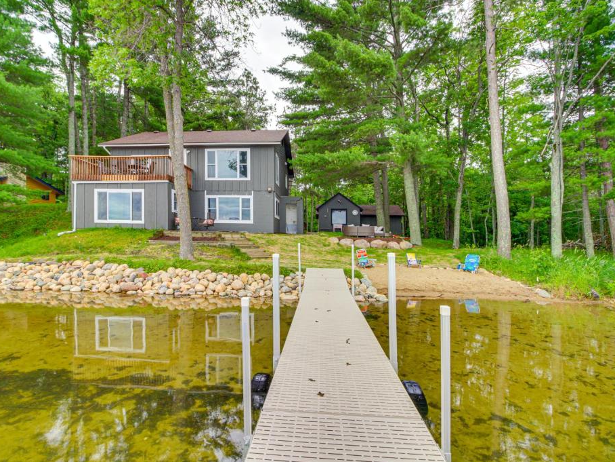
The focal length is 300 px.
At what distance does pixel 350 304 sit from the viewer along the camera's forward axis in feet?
17.4

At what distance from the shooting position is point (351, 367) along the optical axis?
125 inches

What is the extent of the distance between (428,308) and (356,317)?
3.36 meters

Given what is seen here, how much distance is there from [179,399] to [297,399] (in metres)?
1.53

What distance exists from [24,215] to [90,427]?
63.2ft

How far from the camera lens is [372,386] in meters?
2.83

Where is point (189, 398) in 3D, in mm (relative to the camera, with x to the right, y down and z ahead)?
(-1308, 1846, 3261)

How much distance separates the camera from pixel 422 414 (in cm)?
288

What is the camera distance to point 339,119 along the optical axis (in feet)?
62.3

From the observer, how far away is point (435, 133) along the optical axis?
1883 centimetres

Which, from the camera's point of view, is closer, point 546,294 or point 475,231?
point 546,294

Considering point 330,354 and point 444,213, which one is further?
point 444,213

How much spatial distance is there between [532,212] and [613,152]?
14.1 feet

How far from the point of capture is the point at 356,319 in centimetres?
460

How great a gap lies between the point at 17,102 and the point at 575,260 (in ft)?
74.5

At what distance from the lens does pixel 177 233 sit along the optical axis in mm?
13390

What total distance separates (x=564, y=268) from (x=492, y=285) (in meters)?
2.22

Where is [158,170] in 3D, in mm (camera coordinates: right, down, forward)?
(-7032, -2830, 13823)

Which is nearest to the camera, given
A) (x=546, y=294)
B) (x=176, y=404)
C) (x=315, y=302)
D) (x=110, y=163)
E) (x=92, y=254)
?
(x=176, y=404)

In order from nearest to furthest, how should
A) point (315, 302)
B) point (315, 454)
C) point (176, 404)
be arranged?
1. point (315, 454)
2. point (176, 404)
3. point (315, 302)

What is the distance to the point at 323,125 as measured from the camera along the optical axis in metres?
17.8

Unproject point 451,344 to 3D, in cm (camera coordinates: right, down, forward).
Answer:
(234, 186, 501)
